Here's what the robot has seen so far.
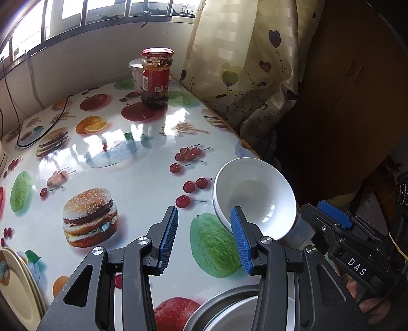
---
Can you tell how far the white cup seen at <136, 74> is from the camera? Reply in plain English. In camera coordinates, the white cup seen at <136, 74> has a depth of 308 millimeters.
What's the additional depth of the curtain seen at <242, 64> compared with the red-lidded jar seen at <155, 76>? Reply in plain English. Along the optical axis, the curtain seen at <242, 64> is offset behind the red-lidded jar seen at <155, 76> by 104 millimeters.
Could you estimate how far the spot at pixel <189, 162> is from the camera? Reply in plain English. The range from the camera to the spot at pixel <189, 162> is 256 millimeters.
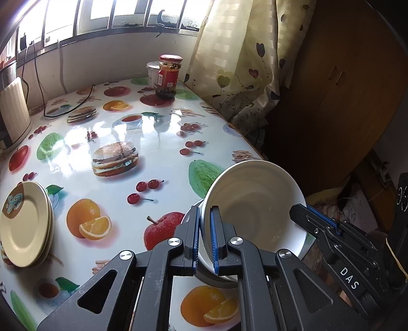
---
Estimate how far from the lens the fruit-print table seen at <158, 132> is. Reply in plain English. The distance between the lens and the fruit-print table seen at <158, 132> is 334 millimeters.
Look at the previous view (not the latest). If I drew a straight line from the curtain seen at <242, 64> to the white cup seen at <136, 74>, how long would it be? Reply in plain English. The distance from the curtain seen at <242, 64> to the white cup seen at <136, 74> is 296 millimeters.
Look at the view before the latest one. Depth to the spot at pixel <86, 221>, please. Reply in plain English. From the look of it, the spot at pixel <86, 221> is 162 millimeters from the camera.
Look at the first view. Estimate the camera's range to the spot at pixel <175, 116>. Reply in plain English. Measured from the camera, the spot at pixel <175, 116> is 324 millimeters away.
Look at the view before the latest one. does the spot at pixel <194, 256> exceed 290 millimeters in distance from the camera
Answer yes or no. No
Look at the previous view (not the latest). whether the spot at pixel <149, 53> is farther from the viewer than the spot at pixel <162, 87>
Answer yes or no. No
